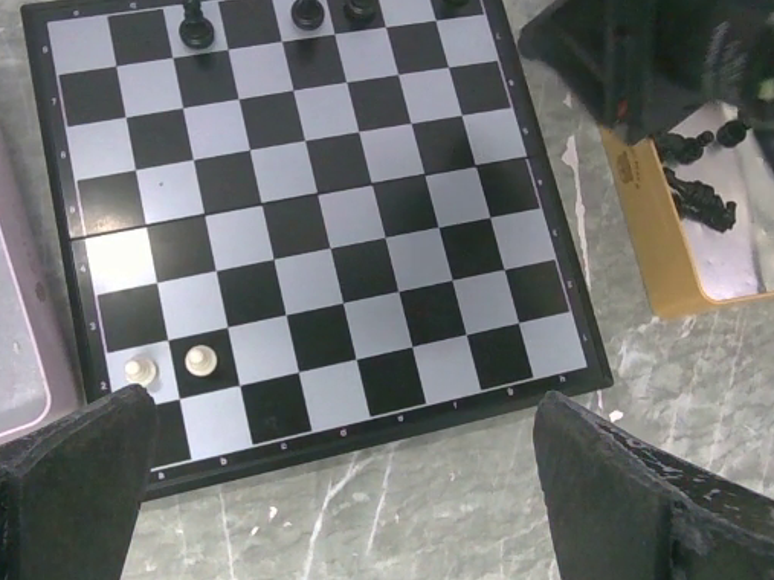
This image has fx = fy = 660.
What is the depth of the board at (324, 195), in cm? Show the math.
Real size ≈ 28.0 cm
Edge pixels: (64, 258), (542, 143)
Size in pixels = √((542 − 64)² + (258 − 143)²) = 492 px
Depth = focal length × real size ÷ size in pixels = 660 × 28.0 ÷ 492 = 37.6 cm
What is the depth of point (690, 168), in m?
0.423
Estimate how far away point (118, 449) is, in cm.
12.7
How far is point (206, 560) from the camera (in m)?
0.346
